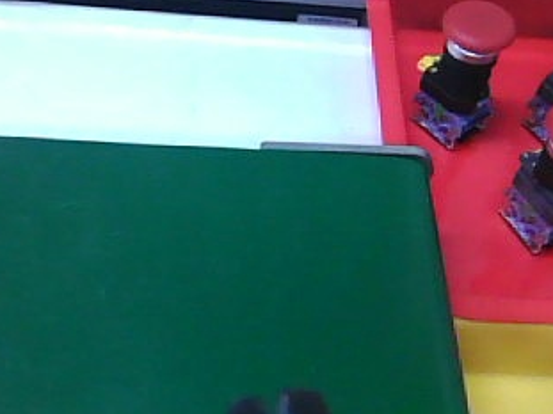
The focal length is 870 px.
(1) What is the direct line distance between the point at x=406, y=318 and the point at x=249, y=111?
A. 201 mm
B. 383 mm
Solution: A
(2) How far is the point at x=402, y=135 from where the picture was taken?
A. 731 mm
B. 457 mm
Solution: B
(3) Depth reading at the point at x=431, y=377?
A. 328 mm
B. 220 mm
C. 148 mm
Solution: A
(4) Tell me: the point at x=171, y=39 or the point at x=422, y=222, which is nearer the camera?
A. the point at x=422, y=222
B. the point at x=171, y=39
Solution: A
